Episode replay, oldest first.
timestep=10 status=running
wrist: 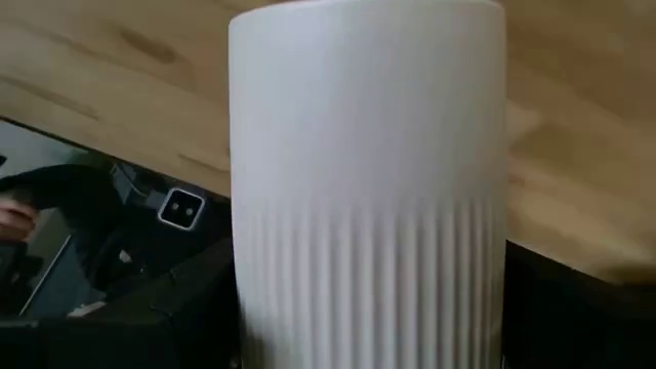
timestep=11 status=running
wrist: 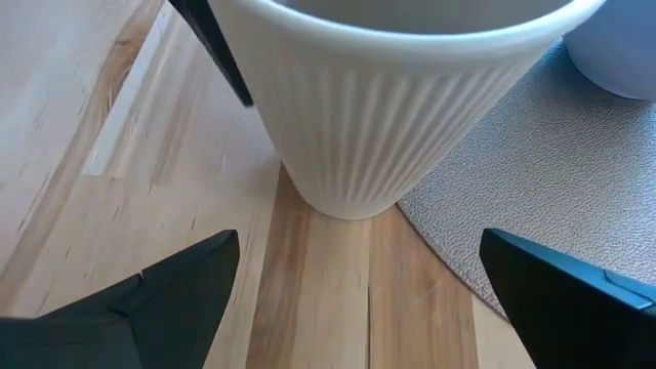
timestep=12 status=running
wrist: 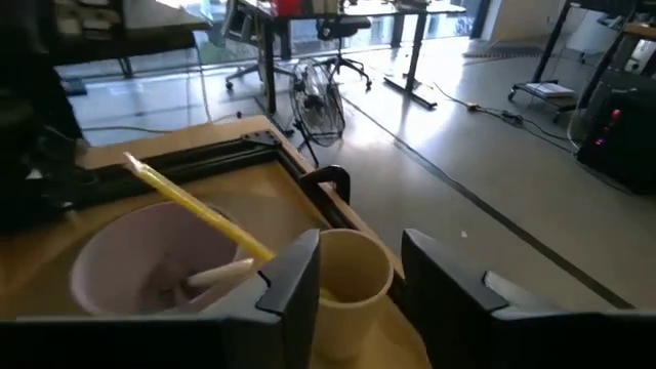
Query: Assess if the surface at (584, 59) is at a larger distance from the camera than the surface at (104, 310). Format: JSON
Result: {"estimate": true}
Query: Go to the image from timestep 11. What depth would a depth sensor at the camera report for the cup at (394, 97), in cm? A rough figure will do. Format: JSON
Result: {"estimate_cm": 6}
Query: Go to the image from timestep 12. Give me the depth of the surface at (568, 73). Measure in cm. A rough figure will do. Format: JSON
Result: {"estimate_cm": 352}
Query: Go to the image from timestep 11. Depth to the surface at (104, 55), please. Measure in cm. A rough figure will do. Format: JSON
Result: {"estimate_cm": 17}
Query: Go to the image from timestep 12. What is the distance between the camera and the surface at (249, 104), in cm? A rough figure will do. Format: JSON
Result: {"estimate_cm": 260}
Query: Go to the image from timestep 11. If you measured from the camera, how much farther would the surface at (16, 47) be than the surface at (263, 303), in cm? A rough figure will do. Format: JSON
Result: {"estimate_cm": 4}
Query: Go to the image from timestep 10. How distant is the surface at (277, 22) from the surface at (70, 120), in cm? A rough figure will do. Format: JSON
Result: {"estimate_cm": 35}
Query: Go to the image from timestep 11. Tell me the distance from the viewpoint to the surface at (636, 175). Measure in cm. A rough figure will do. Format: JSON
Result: {"estimate_cm": 16}
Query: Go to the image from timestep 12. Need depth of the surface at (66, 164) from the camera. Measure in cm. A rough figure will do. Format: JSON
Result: {"estimate_cm": 48}
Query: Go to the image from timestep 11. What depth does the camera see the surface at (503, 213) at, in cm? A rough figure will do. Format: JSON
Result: {"estimate_cm": 15}
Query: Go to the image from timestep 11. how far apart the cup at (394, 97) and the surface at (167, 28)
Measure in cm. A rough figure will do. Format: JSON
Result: {"estimate_cm": 17}
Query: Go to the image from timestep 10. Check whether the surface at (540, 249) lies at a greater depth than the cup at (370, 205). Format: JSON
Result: {"estimate": true}
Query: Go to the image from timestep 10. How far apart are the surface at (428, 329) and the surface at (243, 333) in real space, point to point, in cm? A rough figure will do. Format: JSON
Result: {"estimate_cm": 4}
